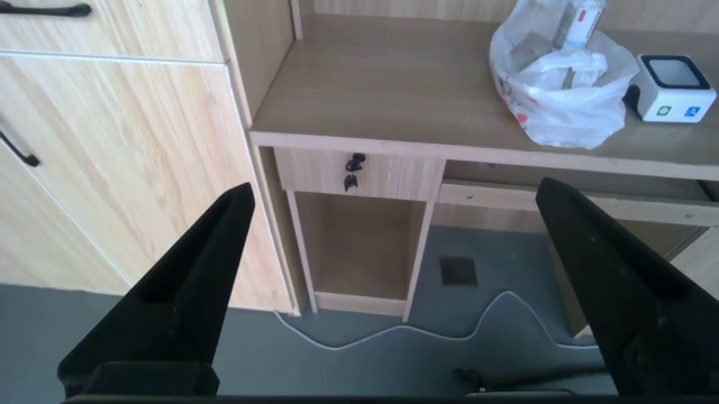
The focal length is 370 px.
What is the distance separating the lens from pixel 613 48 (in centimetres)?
60.2

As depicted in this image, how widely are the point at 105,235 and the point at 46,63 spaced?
0.405 meters

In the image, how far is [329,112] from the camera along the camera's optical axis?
0.601 meters

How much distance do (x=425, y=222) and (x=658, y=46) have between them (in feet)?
2.053

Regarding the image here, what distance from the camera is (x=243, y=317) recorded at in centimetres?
105.1

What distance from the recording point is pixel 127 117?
0.557 m

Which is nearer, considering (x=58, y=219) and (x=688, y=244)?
(x=688, y=244)

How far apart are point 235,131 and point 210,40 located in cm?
13.9

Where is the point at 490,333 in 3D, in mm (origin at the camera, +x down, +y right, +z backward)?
(352, 374, -1037)

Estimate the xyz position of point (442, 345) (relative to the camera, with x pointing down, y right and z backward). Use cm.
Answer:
(37.5, 23.2, -101.6)

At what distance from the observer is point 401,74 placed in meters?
0.677

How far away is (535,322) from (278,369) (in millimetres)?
732

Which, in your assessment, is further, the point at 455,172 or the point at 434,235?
the point at 434,235

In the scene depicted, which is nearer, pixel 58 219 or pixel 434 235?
pixel 58 219

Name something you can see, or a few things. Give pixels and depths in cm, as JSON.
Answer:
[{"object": "white shopping bag", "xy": [563, 77], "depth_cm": 50.5}, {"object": "white barcode scanner", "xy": [674, 101], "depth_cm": 57.8}]

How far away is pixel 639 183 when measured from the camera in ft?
2.086

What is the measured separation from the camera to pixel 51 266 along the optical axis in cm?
93.8

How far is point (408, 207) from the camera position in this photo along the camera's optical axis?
1.162 m
